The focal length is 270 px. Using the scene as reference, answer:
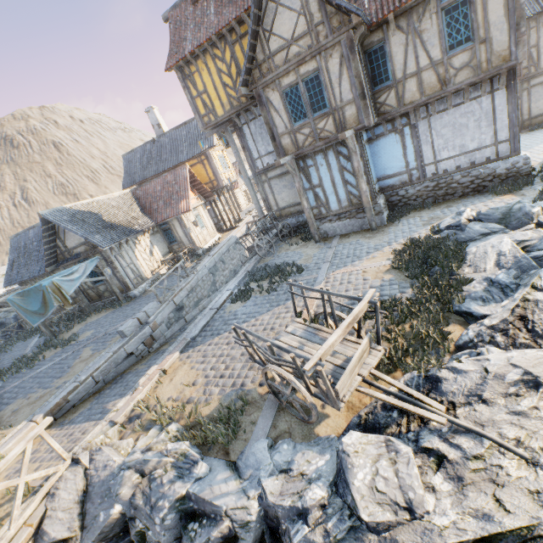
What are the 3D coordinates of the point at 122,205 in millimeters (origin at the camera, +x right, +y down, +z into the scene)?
(-10772, -4757, 19641)

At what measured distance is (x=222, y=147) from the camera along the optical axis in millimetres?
25406

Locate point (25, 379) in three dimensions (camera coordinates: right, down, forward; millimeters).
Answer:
(-10411, 4585, 11508)

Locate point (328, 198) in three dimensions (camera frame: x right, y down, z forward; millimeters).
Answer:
(2596, -3288, 12305)

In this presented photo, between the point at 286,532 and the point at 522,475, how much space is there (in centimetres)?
277

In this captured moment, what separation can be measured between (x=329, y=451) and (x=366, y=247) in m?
7.84

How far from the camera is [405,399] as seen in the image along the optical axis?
3805 millimetres

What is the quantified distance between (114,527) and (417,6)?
15.6m

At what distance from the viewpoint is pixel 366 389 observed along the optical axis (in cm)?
409

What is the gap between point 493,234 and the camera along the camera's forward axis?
7453mm

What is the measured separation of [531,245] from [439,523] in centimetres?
649

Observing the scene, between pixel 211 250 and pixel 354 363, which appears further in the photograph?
pixel 211 250

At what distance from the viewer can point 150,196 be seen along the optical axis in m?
20.8

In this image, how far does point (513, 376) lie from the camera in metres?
3.53

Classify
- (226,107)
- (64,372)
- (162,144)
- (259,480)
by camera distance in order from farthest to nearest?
(162,144), (226,107), (64,372), (259,480)

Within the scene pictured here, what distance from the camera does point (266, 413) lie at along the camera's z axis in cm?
513

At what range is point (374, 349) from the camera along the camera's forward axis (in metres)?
4.62

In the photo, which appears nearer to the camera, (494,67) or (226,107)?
(494,67)

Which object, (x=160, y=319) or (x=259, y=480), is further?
(x=160, y=319)

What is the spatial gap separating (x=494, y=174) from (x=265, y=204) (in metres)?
10.6

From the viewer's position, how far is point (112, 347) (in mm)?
10672

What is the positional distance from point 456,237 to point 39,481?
11.5 meters

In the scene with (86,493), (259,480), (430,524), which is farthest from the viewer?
(86,493)
